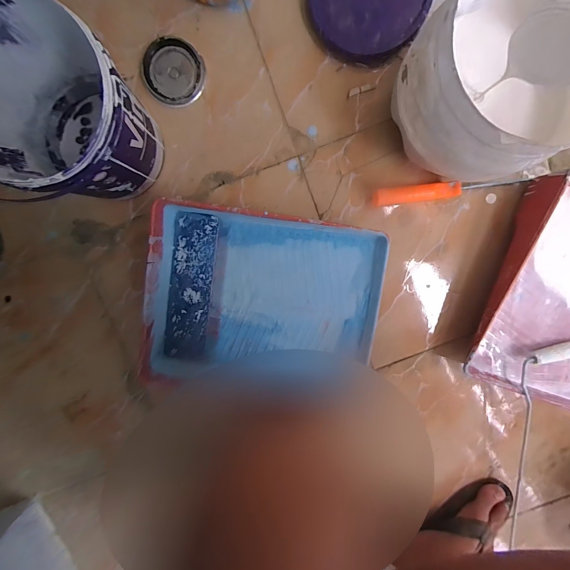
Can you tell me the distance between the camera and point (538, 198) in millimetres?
458

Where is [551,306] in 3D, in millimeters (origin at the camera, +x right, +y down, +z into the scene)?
(466, 38, 506)

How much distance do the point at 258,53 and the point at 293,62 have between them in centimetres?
5.8

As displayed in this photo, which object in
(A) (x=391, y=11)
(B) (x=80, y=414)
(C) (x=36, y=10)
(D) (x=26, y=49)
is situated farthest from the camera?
(B) (x=80, y=414)

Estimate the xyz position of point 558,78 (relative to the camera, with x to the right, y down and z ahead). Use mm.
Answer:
(299, -226, 317)

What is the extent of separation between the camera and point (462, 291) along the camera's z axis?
528 mm

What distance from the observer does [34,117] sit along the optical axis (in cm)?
41.3

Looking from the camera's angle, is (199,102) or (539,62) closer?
(539,62)

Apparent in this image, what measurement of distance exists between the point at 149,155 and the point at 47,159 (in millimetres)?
159

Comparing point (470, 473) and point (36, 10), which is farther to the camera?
point (470, 473)

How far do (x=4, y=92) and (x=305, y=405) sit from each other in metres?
0.594

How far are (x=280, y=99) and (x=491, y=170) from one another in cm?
33.3

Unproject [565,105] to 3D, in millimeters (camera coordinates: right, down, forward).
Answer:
(406, -259, 419)

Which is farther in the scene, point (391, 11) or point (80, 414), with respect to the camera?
point (80, 414)

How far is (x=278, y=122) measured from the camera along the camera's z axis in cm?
47.7

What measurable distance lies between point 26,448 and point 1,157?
0.492 meters

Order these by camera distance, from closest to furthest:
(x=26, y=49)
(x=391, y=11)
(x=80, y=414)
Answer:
(x=26, y=49), (x=391, y=11), (x=80, y=414)

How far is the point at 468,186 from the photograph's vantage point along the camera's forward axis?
0.498m

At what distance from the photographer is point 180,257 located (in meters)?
0.491

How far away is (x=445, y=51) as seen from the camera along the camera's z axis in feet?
1.019

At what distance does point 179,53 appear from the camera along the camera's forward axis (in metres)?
0.453

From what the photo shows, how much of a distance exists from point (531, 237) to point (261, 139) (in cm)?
45.1

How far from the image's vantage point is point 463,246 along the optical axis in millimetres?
518
